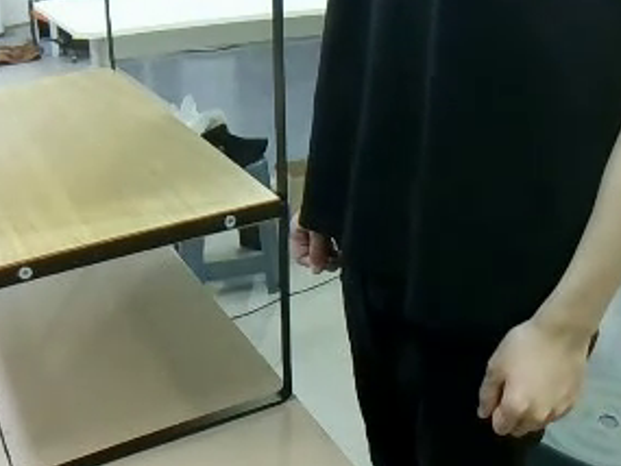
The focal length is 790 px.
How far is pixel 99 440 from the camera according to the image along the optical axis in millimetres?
526

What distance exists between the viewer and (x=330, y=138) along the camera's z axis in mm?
806

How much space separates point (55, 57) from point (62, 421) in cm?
529.9

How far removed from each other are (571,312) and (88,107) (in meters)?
0.451

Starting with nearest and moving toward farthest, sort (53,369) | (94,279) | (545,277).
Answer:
1. (53,369)
2. (545,277)
3. (94,279)

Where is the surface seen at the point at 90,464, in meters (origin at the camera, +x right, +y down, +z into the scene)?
(-0.150, 0.155, 0.500)

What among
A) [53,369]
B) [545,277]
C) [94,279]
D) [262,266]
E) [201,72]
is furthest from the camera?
[201,72]

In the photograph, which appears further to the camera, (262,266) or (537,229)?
(262,266)

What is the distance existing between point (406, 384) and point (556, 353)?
0.250 metres

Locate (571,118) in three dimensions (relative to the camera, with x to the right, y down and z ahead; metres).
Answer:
(0.204, -0.092, 0.591)

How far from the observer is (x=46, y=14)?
204.6 centimetres

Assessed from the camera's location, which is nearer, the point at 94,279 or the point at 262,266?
the point at 94,279

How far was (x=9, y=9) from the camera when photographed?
5986 millimetres

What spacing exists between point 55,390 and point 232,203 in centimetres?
21.9

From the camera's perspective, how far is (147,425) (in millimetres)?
541

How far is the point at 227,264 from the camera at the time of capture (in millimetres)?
2422

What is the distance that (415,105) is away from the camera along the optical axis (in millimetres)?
675

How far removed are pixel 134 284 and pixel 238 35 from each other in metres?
1.289

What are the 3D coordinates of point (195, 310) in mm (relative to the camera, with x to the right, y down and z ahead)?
(-102, 67, 685)

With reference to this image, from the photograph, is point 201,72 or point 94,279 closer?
point 94,279

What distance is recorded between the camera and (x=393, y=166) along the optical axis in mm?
714

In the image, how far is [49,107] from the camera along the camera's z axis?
2.241 ft

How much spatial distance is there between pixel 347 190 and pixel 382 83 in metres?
0.135
